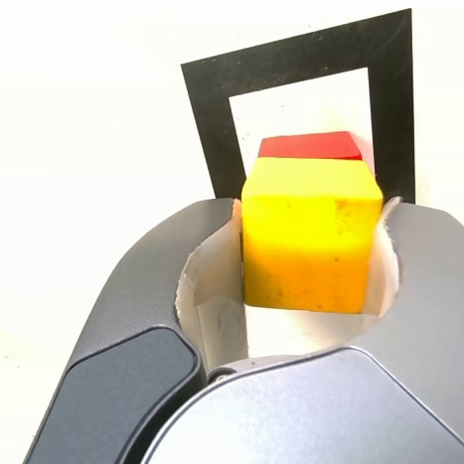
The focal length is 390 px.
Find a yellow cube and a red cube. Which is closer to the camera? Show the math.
Yellow cube: at (309, 233), depth: about 10.5 cm
Red cube: at (311, 146), depth: about 16.0 cm
Depths: 10.5 < 16.0
Answer: yellow cube
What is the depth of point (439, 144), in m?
0.175
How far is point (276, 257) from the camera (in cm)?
11.0
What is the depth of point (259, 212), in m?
0.105
